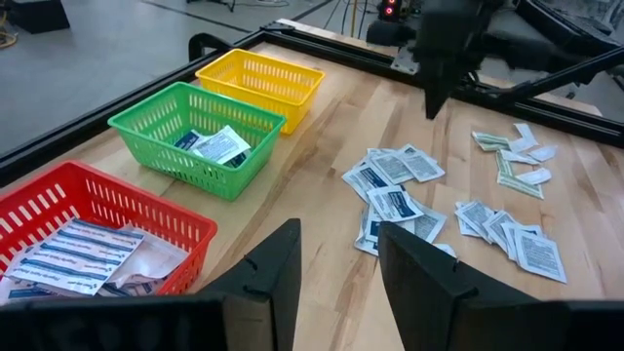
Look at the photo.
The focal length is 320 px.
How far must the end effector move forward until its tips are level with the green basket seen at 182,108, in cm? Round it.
31 cm
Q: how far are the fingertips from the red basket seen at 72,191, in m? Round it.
0.27 m
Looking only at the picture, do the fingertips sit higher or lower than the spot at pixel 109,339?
higher
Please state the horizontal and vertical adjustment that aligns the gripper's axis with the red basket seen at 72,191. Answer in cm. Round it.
22 cm to the left, 5 cm down
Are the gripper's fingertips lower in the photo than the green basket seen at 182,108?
yes
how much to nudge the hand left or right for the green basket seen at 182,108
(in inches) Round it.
7 in to the left
